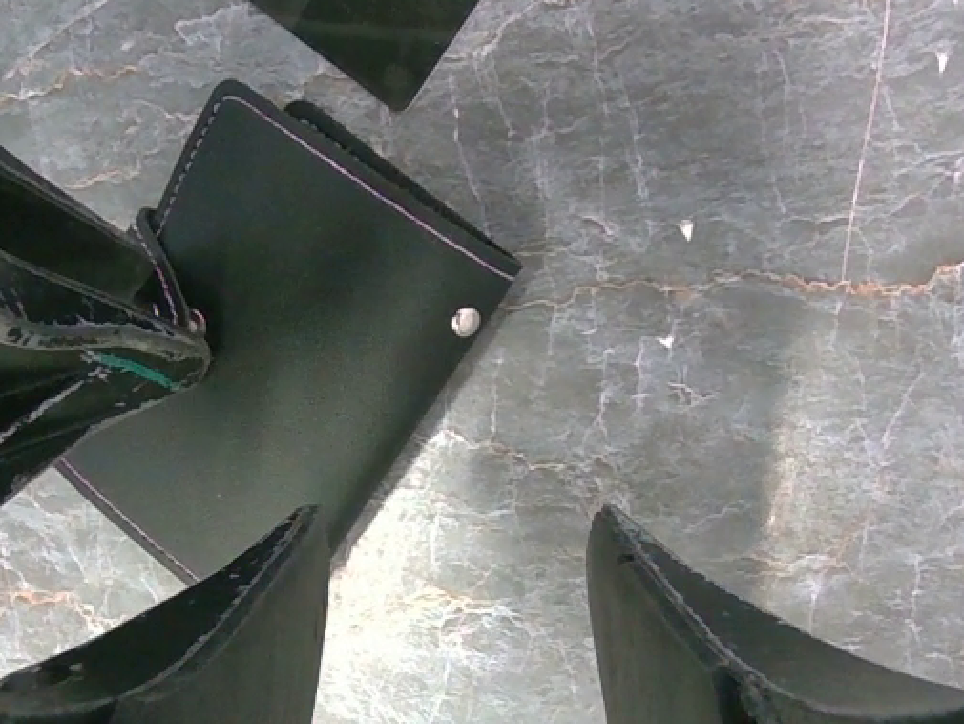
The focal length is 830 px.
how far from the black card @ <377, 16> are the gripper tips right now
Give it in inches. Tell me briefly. That's about 4.7 inches.
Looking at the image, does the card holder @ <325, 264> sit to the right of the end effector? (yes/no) No
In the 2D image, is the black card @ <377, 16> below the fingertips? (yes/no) No.
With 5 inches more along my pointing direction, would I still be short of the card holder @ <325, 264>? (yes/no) No
